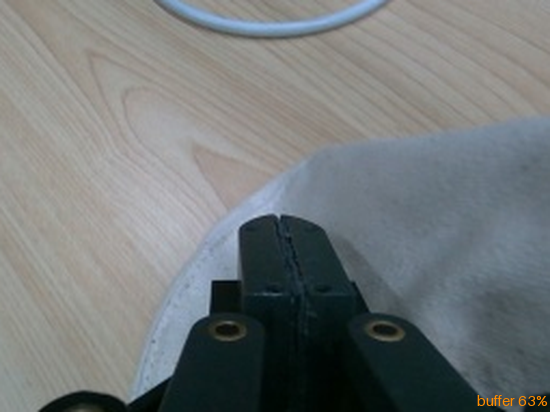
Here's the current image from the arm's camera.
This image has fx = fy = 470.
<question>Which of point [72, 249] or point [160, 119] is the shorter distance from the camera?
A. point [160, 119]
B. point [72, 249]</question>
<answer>B</answer>
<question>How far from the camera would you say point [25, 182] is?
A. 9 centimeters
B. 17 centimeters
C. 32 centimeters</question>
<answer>B</answer>
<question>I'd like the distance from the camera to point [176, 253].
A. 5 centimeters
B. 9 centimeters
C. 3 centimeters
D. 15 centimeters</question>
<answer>D</answer>
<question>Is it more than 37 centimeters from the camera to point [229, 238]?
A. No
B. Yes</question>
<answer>A</answer>
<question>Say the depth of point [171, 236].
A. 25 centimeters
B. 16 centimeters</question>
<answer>B</answer>
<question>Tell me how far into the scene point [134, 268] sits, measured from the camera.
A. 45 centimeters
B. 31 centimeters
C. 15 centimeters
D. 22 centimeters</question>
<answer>C</answer>
